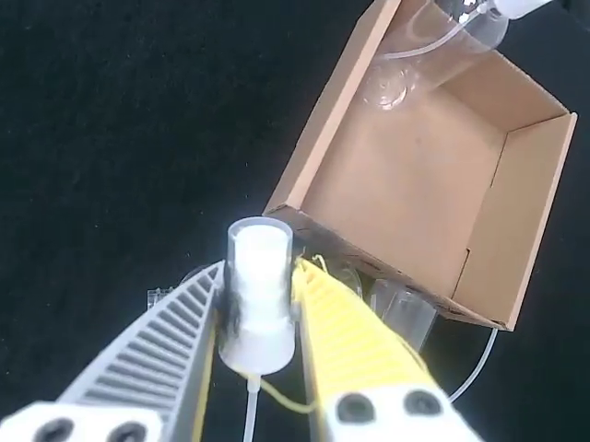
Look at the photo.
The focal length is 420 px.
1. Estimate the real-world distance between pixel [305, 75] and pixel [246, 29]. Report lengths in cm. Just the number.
4.8
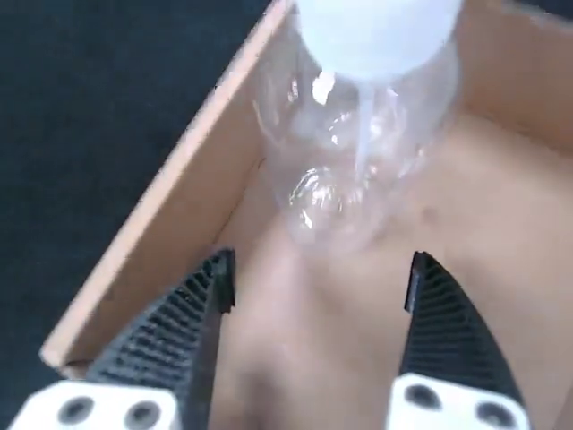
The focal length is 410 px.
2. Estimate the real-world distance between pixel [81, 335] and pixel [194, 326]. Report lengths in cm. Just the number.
3.2
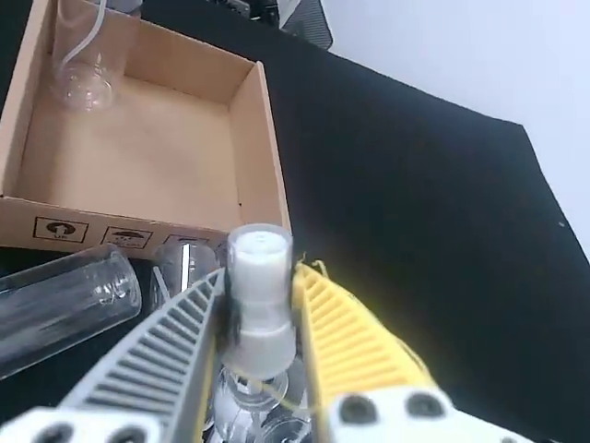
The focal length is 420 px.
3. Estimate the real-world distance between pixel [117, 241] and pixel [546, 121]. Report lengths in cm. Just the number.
69.7
